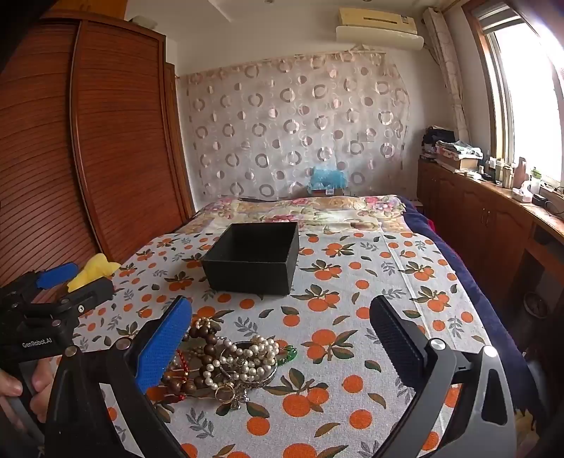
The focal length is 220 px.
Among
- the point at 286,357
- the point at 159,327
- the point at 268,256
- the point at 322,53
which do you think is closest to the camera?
the point at 159,327

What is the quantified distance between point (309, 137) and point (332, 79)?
65.2 cm

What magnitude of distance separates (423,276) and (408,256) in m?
0.06

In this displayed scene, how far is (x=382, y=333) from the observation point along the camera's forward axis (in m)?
0.09

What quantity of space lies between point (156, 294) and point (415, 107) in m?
2.41

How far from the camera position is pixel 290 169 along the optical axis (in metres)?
2.10

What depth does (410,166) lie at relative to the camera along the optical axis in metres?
1.83

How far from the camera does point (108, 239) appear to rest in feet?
2.55

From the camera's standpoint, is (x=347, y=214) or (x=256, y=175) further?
(x=256, y=175)

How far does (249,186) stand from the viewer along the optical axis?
2239mm

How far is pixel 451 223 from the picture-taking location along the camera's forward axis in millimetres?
1318

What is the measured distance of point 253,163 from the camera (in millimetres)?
2122

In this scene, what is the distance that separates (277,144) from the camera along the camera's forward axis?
6.564ft

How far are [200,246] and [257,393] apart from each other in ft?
1.16

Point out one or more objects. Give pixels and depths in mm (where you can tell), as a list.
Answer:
- black box (252, 259)
- bed (353, 317): 249 mm
- small gold ring (226, 390)

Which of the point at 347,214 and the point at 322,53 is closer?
the point at 347,214

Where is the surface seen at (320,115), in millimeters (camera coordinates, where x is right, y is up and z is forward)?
(383, 1160, 1812)

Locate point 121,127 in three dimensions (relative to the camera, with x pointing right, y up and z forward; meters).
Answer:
(-0.819, 0.569, 0.783)
